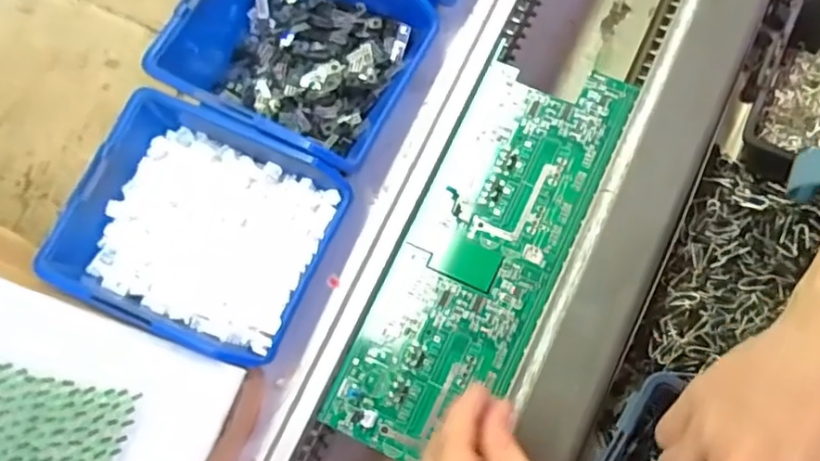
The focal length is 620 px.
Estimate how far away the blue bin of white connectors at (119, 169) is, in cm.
35.1
